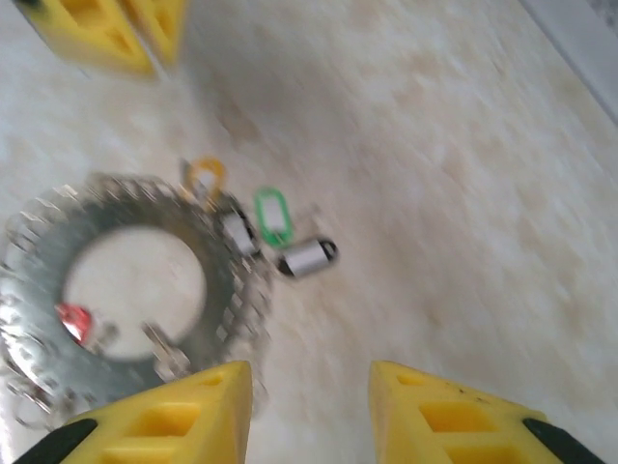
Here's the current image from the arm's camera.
camera to the red-tagged key distance pls
A: 438 millimeters B: 229 millimeters
B: 229 millimeters

